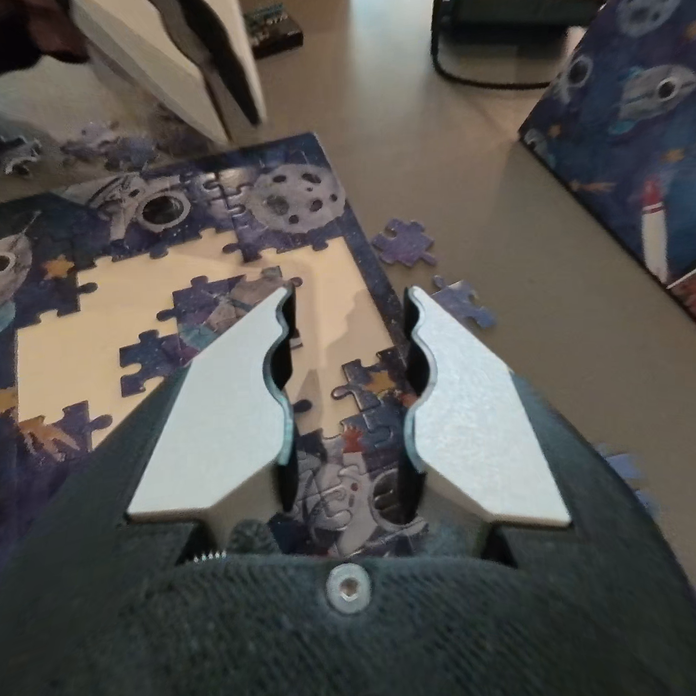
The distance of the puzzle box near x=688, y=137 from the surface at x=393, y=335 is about 191 mm.
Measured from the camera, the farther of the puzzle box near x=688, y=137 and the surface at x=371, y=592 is the puzzle box near x=688, y=137.
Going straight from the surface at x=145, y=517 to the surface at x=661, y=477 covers 222 mm.
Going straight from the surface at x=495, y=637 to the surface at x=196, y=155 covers 300 mm.
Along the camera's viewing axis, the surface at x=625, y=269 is 234 mm out.
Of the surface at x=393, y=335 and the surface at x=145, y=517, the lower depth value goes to the surface at x=145, y=517.
